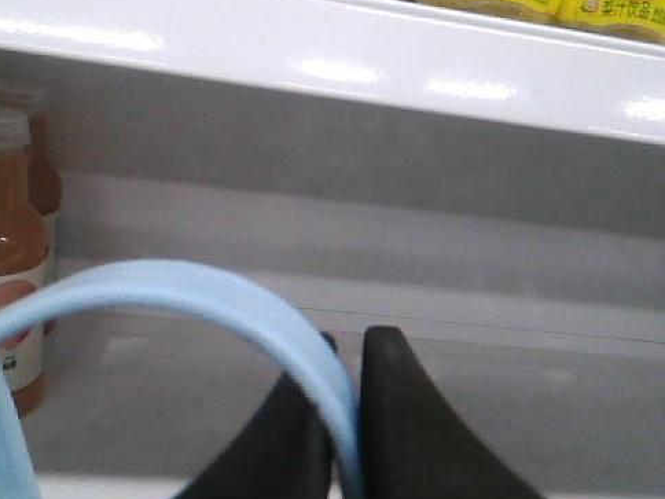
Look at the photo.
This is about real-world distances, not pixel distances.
Q: How far from the spot at 524,490 is the spot at 480,223?
A: ~0.548m
Q: The spot at 320,186 is how far from the spot at 403,426?
A: ~0.498m
Q: How much distance separates the camera from the spot at 320,186?
A: ~0.577m
